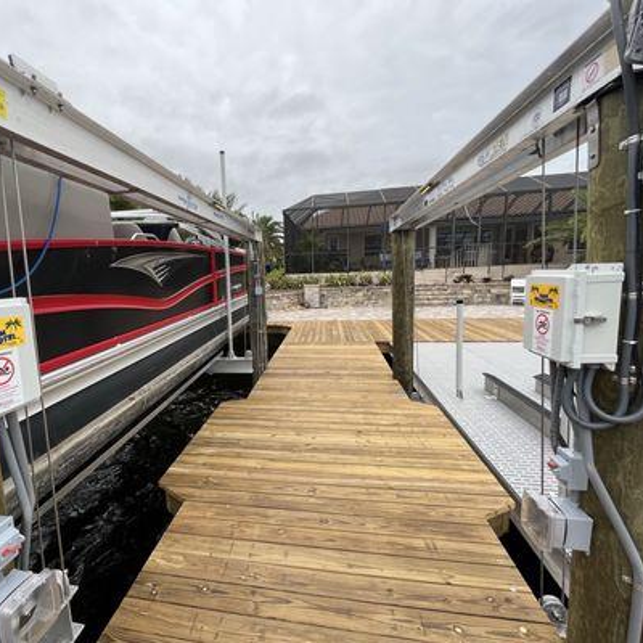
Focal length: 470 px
In this image, the depth of the electrical cable at (36, 349) is roughly 1.5 meters.
